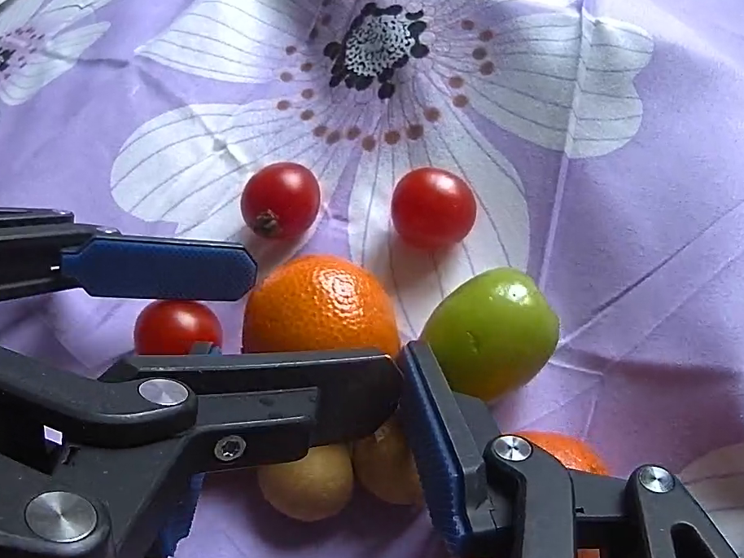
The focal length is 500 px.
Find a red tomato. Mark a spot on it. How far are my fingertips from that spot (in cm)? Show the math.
Where the fingertips would meet: pixel (314, 363), depth ≈ 12.9 cm
Red tomato: pixel (433, 204), depth ≈ 15.6 cm
Forward = object depth − fingertip depth = 15.6 − 12.9 = 2.7 cm
Right of the fingertips ≈ 3.8 cm
Down from the fingertips ≈ -4.3 cm
Total distance = √(forward² + right² + down²) = √(2.7² + 3.8² + (-4.3)²) = 6.3 cm
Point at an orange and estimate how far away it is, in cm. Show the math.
Position in the image: (315, 304)
Edges: (248, 302), (393, 306)
Span in the image = √((393 − 248)² + (306 − 302)²) = 145 px
Real span ≈ 3.6 cm
Distance = focal length × real span / span in the image = 500 × 3.6 / 145 = 12.4 cm
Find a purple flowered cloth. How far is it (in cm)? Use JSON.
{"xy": [632, 76], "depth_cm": 15.9}
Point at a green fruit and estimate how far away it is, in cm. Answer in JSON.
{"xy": [492, 333], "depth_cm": 11.9}
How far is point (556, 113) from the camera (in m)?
0.167
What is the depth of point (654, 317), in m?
0.116
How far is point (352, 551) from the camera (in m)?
0.112
